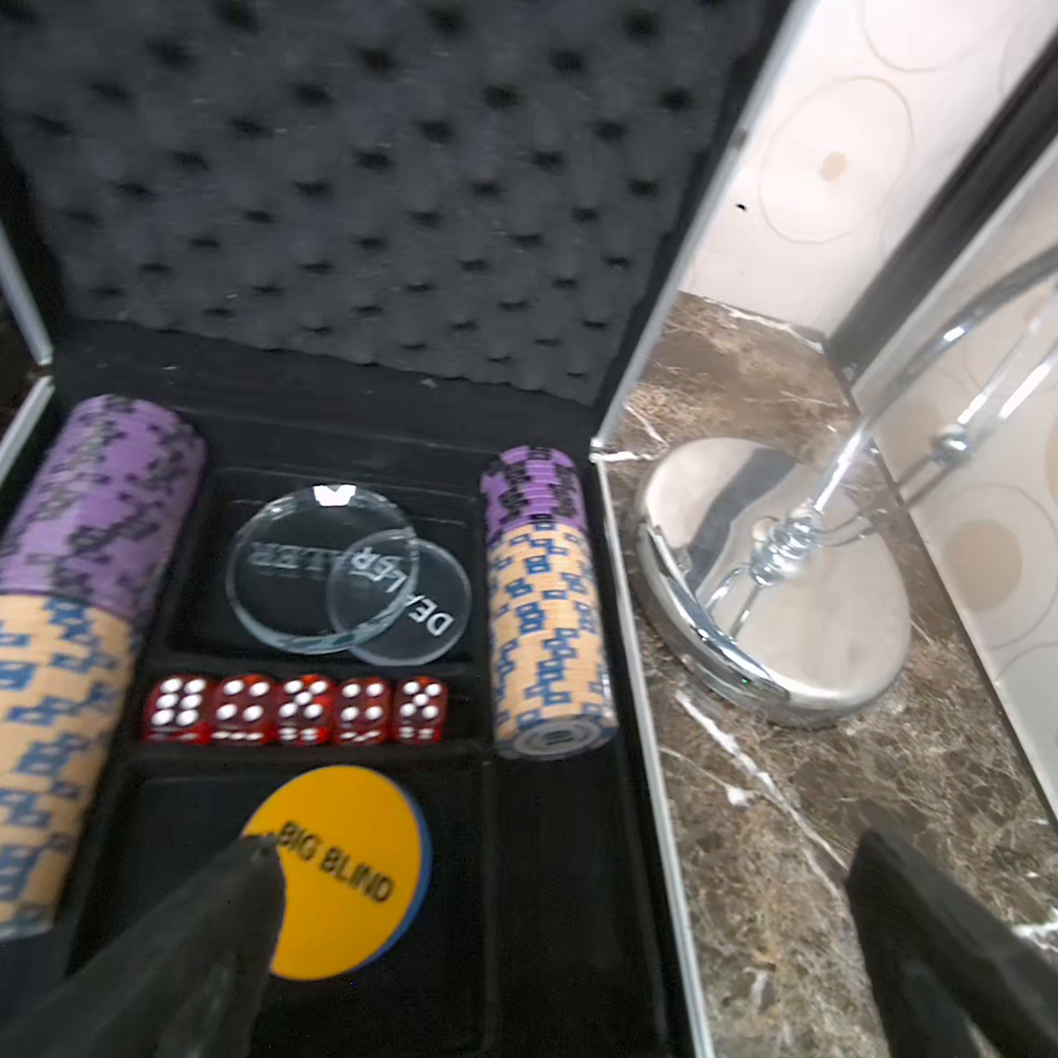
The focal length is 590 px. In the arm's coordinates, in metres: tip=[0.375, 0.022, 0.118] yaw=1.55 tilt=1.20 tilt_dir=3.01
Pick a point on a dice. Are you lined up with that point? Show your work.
Dice: pixel (295, 711)
Where the gripper would land, going straight down: (468, 954)
Gap right in the picture: about -0.060 m
Gap up in the picture: about 0.053 m
Picture right, in the arm's axes = (cos(yaw), sin(yaw)) = (cos(1.55), sin(1.55)) = (0.021, 1.000)
Picture up, in the arm's axes = (-sin(yaw), cos(yaw)) = (-1.000, 0.021)
Move = gap right * picture right + gap up * picture up = -0.060 * (0.021, 1.000) + 0.053 * (-1.000, 0.021) = (-0.054, -0.059) m
Goal = tip + move = (0.375, 0.022) + (-0.054, -0.059) = (0.321, -0.037) m
Length of the move = sqrt((-0.054)^2 + (-0.059)^2) = 0.080 m
Lined up (within 0.02 m)? 0.080 >= 0.02, so no
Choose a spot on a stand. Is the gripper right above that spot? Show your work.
Stand: pixel (776, 586)
Where the gripper would land, going straight down: (468, 954)
Gap right in the picture: about 0.122 m
Gap up in the picture: about 0.135 m
Picture right, in the arm's axes = (cos(yaw), sin(yaw)) = (cos(1.55), sin(1.55)) = (0.021, 1.000)
Picture up, in the arm's axes = (-sin(yaw), cos(yaw)) = (-1.000, 0.021)
Move = gap right * picture right + gap up * picture up = 0.122 * (0.021, 1.000) + 0.135 * (-1.000, 0.021) = (-0.132, 0.125) m
Goal = tip + move = (0.375, 0.022) + (-0.132, 0.125) = (0.243, 0.147) m
Length of the move = sqrt((-0.132)^2 + 0.125^2) = 0.182 m
Lined up (within 0.02 m)? 0.182 >= 0.02, so no
